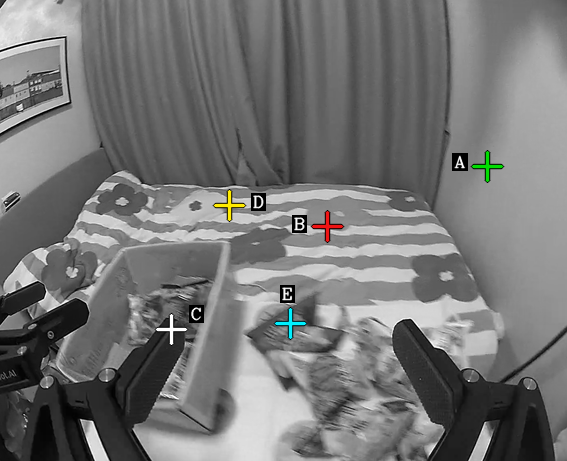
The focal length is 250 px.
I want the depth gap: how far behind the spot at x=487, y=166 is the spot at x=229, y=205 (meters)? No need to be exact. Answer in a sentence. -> The depth offset of the spot at x=229, y=205 relative to the spot at x=487, y=166 is 0.41 metres.
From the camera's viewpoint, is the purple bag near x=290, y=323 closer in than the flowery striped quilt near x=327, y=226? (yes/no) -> yes
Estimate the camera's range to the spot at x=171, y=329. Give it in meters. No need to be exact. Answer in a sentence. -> The distance between the lens and the spot at x=171, y=329 is 0.09 metres.
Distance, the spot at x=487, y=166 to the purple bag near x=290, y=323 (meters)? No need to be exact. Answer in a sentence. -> Taking depth into account, the spot at x=487, y=166 and the purple bag near x=290, y=323 are 1.00 metres apart.
